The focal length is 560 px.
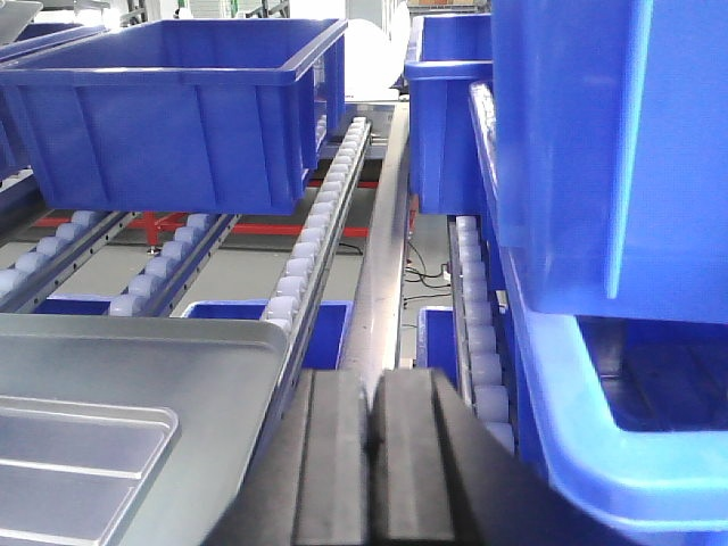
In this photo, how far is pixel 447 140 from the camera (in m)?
0.568

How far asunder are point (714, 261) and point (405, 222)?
1.133 feet

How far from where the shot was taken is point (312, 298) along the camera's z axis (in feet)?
1.817

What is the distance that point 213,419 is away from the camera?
35.0 cm

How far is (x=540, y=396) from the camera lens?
14.4cm

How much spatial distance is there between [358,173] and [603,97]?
2.366 feet

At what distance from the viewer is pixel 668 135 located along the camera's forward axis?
0.575 feet

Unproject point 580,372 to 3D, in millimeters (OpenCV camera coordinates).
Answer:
(57, 31, 149)

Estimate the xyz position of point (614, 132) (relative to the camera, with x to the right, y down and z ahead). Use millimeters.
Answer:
(65, -31, 146)

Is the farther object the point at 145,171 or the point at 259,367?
the point at 145,171

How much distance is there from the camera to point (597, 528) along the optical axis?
0.067 m

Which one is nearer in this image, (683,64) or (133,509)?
(683,64)

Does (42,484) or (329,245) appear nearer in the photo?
(42,484)

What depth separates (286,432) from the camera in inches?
3.48

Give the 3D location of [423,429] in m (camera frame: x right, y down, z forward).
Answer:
(0.010, 0.027, 0.088)

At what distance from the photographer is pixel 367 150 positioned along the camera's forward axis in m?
1.025

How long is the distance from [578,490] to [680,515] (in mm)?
19

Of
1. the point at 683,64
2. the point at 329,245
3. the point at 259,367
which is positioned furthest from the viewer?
the point at 329,245

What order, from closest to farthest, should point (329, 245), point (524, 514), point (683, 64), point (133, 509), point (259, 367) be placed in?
point (524, 514) < point (683, 64) < point (133, 509) < point (259, 367) < point (329, 245)

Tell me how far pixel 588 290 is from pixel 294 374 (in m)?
0.325

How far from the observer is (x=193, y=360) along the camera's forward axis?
1.322ft

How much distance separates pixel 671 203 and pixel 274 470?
157mm

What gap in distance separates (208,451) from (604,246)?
25.8 centimetres
